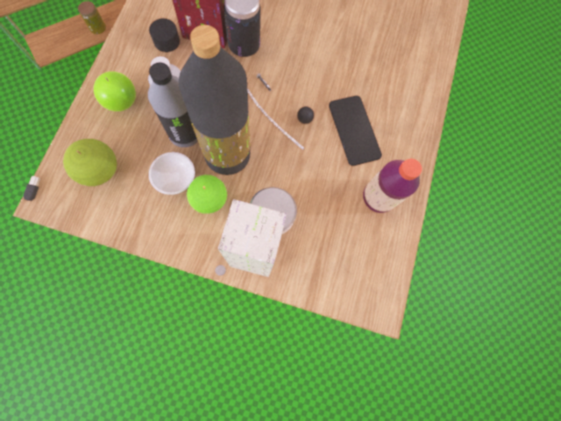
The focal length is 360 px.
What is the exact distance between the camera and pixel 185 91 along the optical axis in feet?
1.472

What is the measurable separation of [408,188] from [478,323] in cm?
99.4

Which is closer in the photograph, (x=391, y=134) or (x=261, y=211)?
(x=261, y=211)

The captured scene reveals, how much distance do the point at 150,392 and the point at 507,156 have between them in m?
1.606

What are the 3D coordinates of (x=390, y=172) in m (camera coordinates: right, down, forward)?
(0.174, -0.060, 0.571)

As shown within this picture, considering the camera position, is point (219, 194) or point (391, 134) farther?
point (391, 134)

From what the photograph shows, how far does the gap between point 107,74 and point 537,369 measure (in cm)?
158.6

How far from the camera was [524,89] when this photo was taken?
1563 millimetres

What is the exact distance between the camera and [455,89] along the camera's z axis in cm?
153.9

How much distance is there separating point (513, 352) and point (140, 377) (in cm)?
128.9

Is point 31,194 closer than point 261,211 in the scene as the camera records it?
No

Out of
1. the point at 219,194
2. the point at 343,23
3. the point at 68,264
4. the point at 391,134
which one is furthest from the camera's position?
the point at 68,264

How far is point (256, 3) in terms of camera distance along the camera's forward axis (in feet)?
2.096

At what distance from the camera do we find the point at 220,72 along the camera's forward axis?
42.1 cm

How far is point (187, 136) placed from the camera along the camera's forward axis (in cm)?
64.7

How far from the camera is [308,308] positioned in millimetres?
626

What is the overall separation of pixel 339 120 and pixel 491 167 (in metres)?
1.047

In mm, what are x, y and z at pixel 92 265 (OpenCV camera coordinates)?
(-659, 192, 1262)

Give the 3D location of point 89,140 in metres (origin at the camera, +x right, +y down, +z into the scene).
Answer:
(-0.322, -0.118, 0.608)

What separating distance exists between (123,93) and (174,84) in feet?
0.550

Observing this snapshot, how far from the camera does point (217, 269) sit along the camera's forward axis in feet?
2.069

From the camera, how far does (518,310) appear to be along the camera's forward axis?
131.7cm

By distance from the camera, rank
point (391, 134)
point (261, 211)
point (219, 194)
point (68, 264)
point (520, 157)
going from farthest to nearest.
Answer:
point (520, 157)
point (68, 264)
point (391, 134)
point (219, 194)
point (261, 211)
